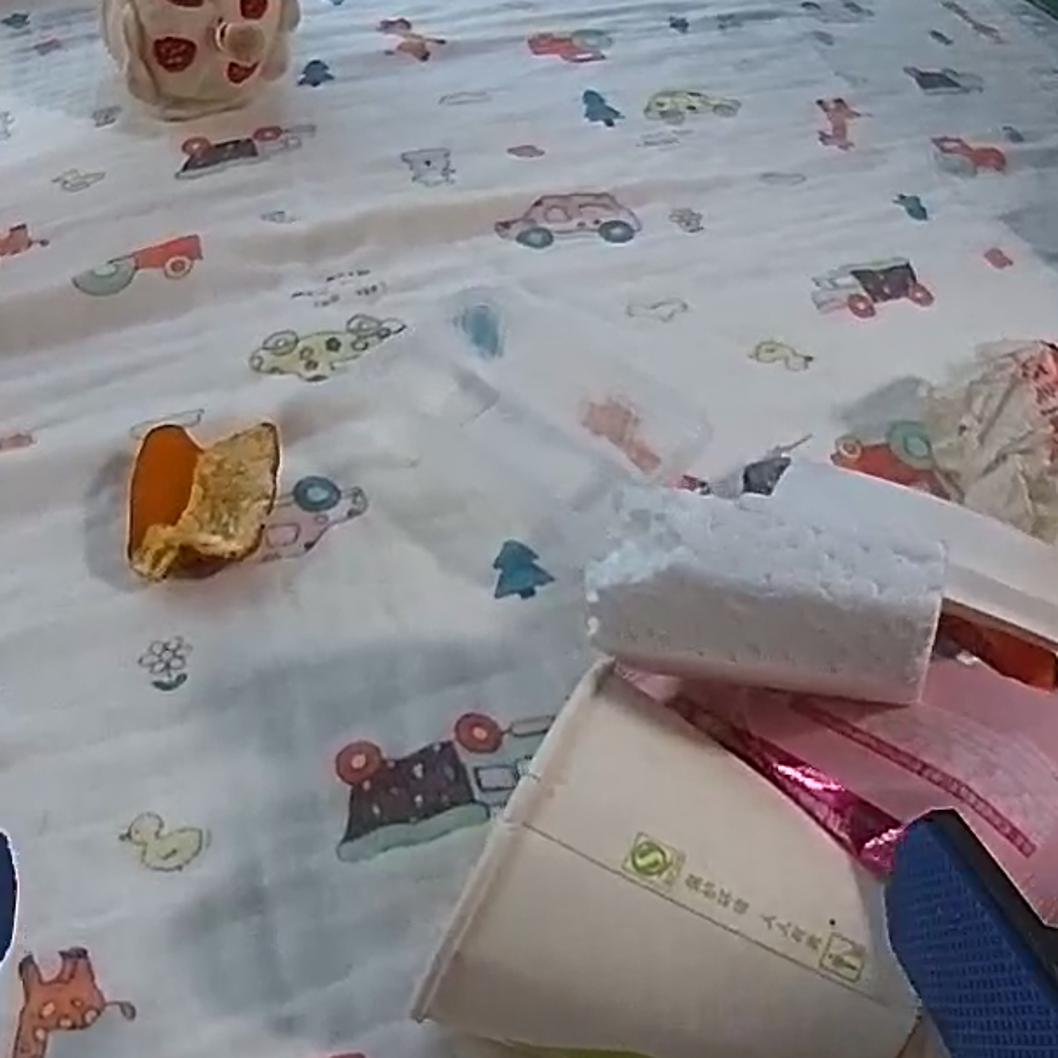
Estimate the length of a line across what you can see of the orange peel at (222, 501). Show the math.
Physical span ≈ 3.9 cm
Opposite edges: (126, 501), (275, 501)
Span in pixels = 275 - 126 = 149 px
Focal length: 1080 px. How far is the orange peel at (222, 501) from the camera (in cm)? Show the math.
Distance from the camera = focal length · physical span / span in pixels = 1080 · 3.9 / 149 = 28.3 cm
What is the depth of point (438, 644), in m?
0.268
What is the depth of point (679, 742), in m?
0.190
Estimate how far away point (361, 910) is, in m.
0.222
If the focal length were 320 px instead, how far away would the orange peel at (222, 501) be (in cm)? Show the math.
Distance from the camera = focal length · physical span / span in pixels = 320 · 3.9 / 149 = 8.4 cm
